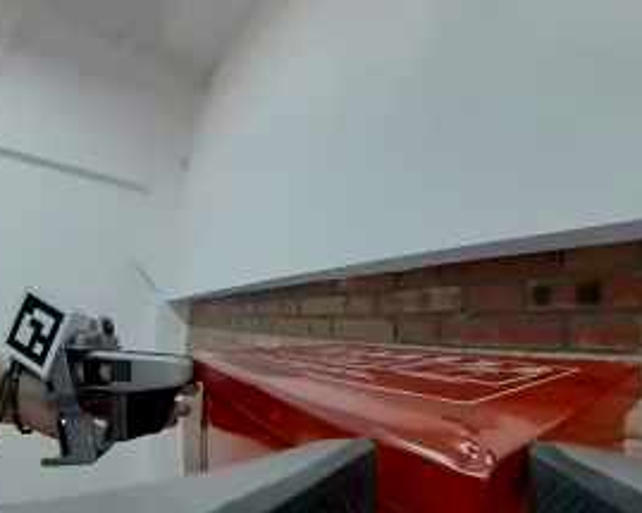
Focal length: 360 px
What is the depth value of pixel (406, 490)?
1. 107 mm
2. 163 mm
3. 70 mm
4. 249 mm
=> 1
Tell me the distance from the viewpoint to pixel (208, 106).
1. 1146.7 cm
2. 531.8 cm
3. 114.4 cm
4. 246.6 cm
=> 4
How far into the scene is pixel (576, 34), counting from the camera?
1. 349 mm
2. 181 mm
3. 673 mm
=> 1
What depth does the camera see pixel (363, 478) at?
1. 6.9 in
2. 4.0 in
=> 2
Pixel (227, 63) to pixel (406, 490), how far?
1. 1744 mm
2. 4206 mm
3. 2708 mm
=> 3
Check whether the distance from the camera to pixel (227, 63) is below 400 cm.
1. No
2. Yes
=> 2
